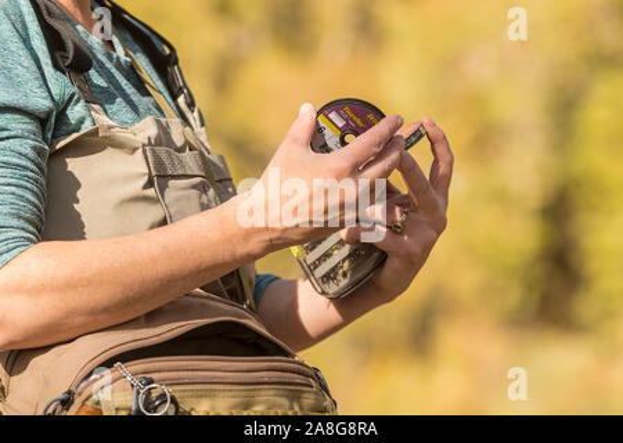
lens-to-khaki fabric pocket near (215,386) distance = 103.2 cm.
